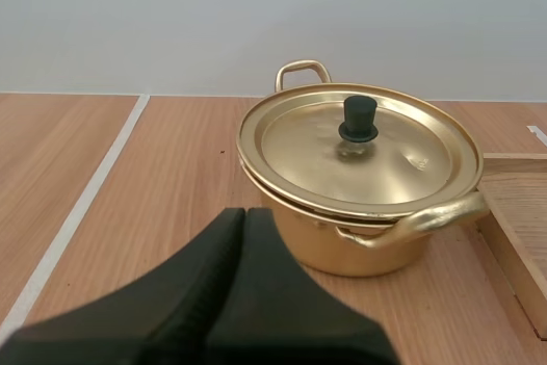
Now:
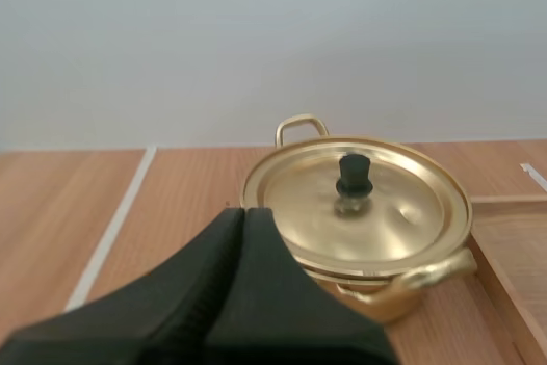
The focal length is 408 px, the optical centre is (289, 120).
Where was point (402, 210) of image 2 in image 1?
[409, 156]
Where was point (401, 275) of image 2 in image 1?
[408, 216]
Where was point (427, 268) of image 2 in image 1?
[436, 210]
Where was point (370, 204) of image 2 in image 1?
[375, 149]
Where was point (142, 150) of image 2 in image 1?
[135, 97]
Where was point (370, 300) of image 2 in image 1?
[372, 243]
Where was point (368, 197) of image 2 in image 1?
[373, 142]
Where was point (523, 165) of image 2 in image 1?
[530, 127]
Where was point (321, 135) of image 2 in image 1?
[323, 81]
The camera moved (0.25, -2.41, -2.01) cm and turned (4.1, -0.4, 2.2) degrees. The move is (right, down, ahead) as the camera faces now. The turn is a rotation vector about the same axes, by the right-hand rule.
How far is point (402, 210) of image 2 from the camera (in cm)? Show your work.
In image 1: (409, 156)
Lens distortion: small
Without the rotation = (409, 156) rotated by (-4.1, 0.4, -2.2) degrees = (415, 181)
Parallax in y = 181 - 210 = -29 px
Pixels from centre = 181 - 120 = 61 px
Depth = (focal length * move down - pixels from centre * move ahead) / parallax = (408 * (-2.41) - 61 * (-2.01)) / (-29) = (-983.28 - (-122.61)) / (-29) = -860.67 / (-29) = 29.7 cm
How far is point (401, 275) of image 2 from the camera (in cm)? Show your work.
In image 1: (408, 216)
Lens distortion: small
Without the rotation = (408, 216) rotated by (-4.1, 0.4, -2.2) degrees = (418, 243)
Parallax in y = 243 - 275 = -32 px
Pixels from centre = 243 - 120 = 123 px
Depth = (focal length * move down - pixels from centre * move ahead) / parallax = (408 * (-2.41) - 123 * (-2.01)) / (-32) = (-983.28 - (-247.23)) / (-32) = -736.05 / (-32) = 23.0 cm
